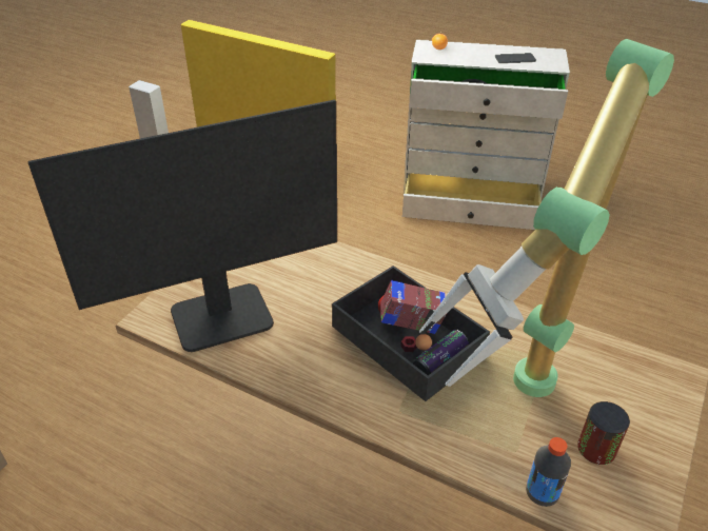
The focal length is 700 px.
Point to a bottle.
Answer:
(549,473)

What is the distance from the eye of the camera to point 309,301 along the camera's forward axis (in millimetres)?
1725

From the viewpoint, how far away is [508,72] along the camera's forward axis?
2.808 meters

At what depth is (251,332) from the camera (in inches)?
64.24

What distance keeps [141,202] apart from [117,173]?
0.276 ft

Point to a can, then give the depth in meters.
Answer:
[603,432], 1.321 meters

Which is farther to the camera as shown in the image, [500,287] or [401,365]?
[401,365]

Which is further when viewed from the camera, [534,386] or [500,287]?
[534,386]

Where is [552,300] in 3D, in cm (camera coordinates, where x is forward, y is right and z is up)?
(136.6, 38.3, -6.8)

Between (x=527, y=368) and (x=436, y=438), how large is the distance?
9.86 inches

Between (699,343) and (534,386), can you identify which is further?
(699,343)

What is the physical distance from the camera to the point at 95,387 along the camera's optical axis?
2.334 meters

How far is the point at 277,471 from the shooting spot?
2100 mm

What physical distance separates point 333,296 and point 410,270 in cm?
22.0

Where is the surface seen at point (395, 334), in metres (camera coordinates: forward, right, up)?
(1.640, 0.097, -0.161)

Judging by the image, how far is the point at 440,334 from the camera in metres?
1.641

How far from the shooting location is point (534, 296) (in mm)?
2687

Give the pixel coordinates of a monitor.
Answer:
(195,214)

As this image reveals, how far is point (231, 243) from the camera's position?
1.550 m

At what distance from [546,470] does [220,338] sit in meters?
0.767

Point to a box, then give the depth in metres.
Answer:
(410, 306), 1.513 metres
